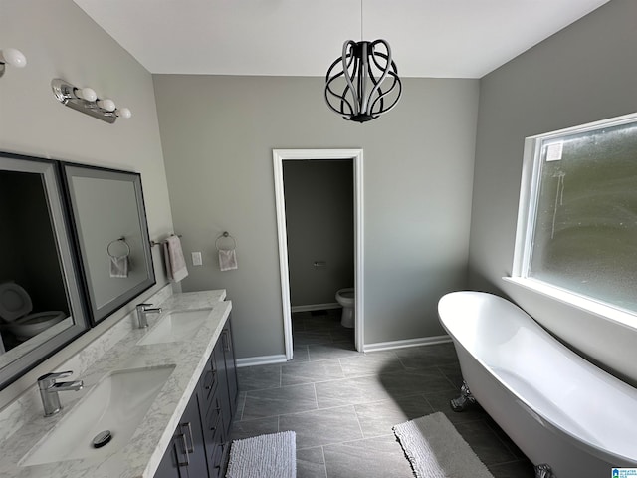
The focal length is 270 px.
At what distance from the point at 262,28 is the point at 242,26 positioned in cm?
12

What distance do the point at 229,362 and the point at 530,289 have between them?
2463 millimetres

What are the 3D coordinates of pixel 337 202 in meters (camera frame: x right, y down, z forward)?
(0.28, -0.53, 3.90)

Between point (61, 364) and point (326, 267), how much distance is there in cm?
316

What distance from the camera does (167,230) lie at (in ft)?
7.67

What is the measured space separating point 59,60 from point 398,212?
2.58 meters

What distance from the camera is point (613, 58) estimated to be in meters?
1.56

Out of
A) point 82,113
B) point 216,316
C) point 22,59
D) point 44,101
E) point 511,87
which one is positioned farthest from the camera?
point 511,87

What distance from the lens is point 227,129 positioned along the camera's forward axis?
2369 mm

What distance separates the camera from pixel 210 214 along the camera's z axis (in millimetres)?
2479

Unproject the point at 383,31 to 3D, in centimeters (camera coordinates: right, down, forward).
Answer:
(44, -139, 180)

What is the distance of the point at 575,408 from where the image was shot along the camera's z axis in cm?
173

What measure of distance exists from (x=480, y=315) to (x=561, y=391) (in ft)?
2.39

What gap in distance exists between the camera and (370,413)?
2137 millimetres

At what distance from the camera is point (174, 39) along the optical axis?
180 cm

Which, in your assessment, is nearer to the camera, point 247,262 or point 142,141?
point 142,141

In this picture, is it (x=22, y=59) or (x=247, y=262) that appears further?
(x=247, y=262)

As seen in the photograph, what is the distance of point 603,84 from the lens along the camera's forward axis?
162cm

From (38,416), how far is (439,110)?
335 cm

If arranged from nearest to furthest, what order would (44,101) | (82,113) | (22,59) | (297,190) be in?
(22,59) → (44,101) → (82,113) → (297,190)

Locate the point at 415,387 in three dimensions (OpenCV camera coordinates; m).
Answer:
(0.86, 1.33, 2.40)

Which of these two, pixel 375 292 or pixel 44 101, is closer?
pixel 44 101

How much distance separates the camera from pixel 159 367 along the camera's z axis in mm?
1344
